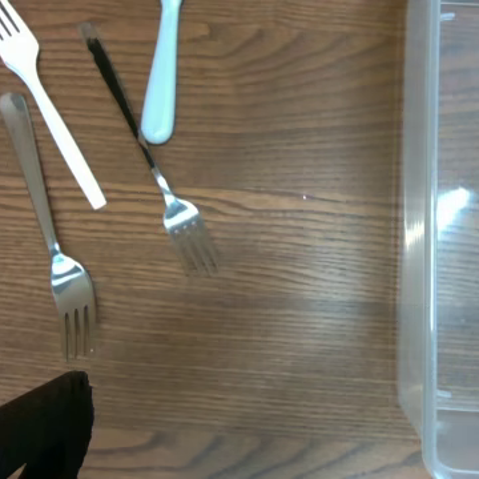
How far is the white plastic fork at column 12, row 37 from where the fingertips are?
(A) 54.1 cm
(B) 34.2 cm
B
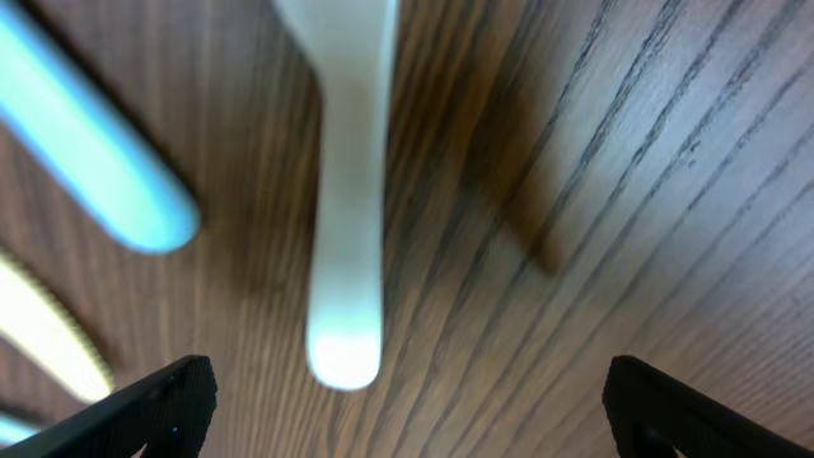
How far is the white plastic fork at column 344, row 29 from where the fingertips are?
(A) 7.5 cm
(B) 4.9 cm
A
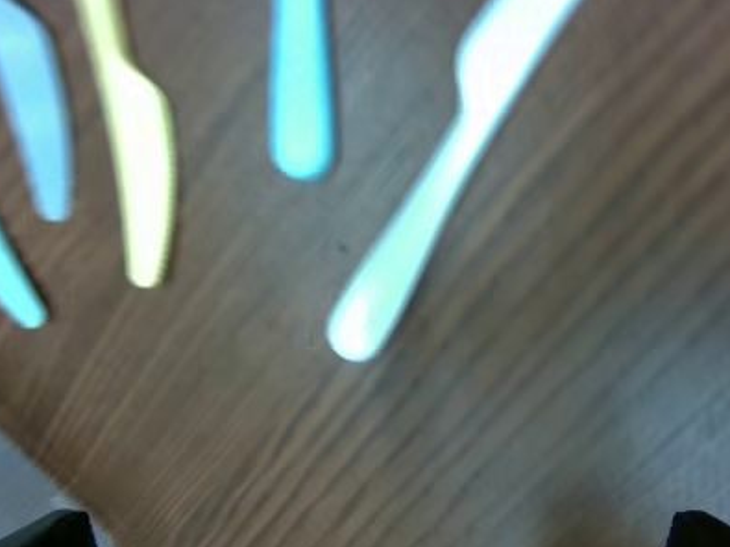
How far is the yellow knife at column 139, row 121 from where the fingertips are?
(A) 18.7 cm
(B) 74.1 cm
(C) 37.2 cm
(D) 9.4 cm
A
